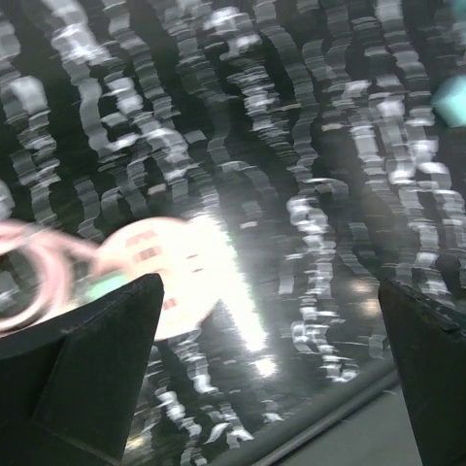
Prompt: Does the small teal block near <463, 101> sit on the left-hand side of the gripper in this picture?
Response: No

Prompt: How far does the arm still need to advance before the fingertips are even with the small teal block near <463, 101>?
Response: 31.1cm

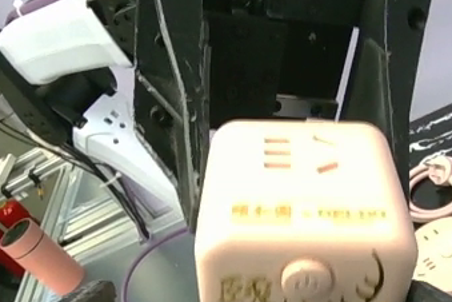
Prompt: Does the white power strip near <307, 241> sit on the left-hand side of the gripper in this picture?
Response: No

